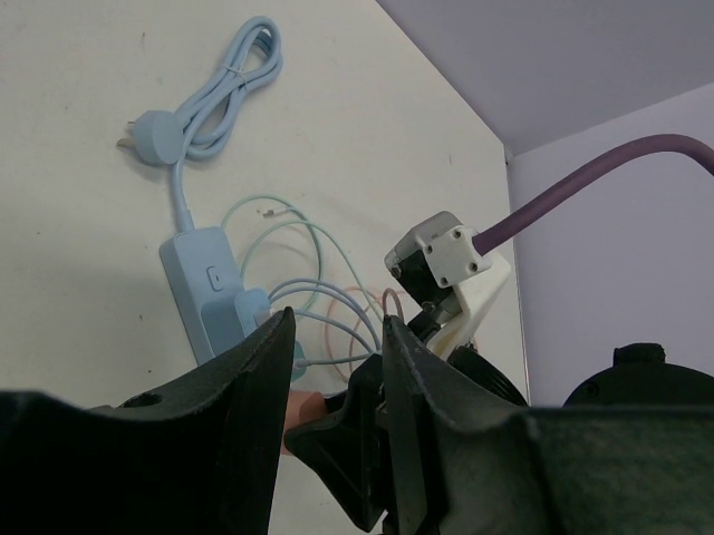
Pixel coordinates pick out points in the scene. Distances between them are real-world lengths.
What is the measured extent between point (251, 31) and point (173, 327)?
268 mm

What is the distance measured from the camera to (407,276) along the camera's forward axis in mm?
185

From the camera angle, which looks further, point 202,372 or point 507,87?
point 507,87

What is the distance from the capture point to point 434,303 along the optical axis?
0.605 ft

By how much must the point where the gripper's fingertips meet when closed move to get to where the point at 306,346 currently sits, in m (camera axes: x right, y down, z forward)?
(-0.040, 0.053, 0.258)

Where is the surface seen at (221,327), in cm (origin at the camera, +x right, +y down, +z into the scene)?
(-8.9, 3.8, 29.1)

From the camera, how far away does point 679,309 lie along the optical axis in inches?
28.35

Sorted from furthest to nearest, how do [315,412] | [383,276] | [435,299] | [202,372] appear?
[383,276] > [315,412] > [435,299] > [202,372]

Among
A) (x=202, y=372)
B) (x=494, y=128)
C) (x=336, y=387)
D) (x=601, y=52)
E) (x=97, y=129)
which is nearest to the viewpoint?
(x=202, y=372)

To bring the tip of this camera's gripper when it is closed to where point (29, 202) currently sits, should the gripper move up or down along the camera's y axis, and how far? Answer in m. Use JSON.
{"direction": "up", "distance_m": 0.059}

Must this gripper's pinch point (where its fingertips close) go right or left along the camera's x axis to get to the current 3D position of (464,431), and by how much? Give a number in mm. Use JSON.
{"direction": "right", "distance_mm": 17}

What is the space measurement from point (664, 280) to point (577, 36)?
435 millimetres

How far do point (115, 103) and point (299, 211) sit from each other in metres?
0.179

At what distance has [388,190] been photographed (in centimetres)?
56.3

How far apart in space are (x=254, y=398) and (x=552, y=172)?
0.986 meters

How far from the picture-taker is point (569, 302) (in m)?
0.844

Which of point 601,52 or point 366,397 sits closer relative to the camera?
point 366,397

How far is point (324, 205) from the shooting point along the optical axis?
0.463m

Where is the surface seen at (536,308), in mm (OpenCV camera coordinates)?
(368, 77, 886)

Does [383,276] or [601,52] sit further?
[601,52]

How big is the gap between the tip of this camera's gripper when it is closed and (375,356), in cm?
6.5

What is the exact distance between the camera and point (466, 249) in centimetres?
17.0

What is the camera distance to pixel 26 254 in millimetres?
256

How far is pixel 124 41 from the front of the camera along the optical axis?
32.8 cm

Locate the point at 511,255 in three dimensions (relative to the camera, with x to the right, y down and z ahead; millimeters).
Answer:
(303, -28, 845)

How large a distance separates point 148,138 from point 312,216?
0.611 ft

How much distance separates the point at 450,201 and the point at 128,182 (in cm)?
49.5
